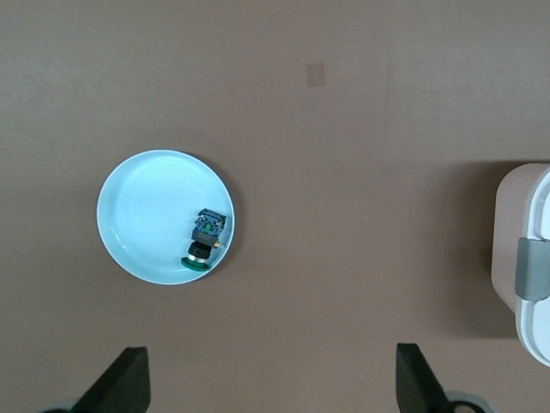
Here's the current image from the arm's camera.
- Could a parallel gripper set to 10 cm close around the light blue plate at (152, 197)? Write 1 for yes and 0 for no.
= 0
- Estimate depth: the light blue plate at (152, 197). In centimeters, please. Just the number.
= 57.2
